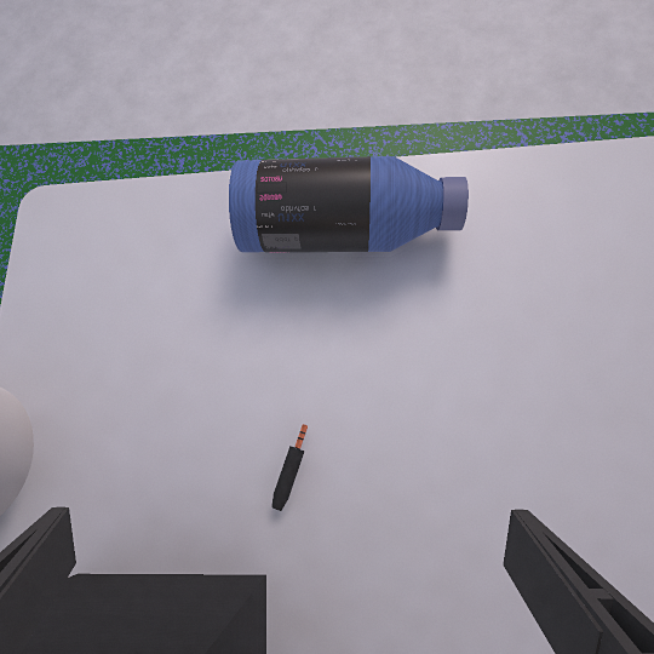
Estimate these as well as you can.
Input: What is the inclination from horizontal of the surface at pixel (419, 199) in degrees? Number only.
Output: 36
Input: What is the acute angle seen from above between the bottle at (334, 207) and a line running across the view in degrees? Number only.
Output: 2
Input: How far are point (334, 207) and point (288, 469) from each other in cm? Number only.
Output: 15
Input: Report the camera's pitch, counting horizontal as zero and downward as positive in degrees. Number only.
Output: 74
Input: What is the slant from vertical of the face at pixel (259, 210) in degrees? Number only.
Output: 56
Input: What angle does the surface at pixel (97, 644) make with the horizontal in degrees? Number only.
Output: 90
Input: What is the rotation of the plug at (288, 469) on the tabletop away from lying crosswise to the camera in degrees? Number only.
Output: 71
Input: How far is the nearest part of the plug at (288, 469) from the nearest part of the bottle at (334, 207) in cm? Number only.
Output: 10
